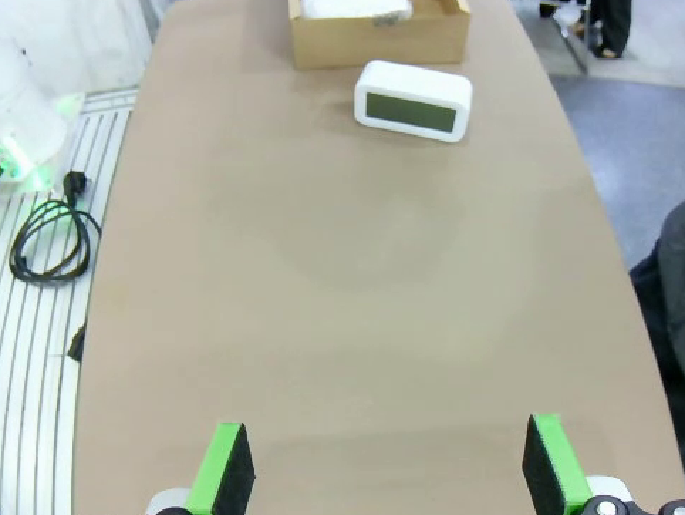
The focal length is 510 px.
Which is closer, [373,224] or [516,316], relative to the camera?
[516,316]

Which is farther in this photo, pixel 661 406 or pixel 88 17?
pixel 88 17

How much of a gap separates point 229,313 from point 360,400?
0.516ft

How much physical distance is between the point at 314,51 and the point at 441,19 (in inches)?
6.96

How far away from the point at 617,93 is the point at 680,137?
1.169 feet

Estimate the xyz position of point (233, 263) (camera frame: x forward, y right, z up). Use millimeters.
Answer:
(540, -115, -6)

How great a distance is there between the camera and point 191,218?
573mm

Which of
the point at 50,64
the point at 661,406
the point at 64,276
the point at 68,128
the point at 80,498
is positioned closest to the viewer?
the point at 80,498

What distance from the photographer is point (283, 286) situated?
52.4 centimetres

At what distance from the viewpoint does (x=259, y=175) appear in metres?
0.60

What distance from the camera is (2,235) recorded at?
739mm

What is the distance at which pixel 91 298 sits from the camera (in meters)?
0.52

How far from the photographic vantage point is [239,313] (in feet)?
1.67

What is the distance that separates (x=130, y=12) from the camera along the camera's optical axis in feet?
5.77

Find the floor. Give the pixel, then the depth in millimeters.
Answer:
(46, 241), 728 millimeters

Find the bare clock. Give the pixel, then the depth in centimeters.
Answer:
(412, 100), 58.0 centimeters

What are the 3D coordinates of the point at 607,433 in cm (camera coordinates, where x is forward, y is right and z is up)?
(43.1, 25.3, -16.7)

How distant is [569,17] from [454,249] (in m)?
2.47

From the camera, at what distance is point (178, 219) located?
1.877ft
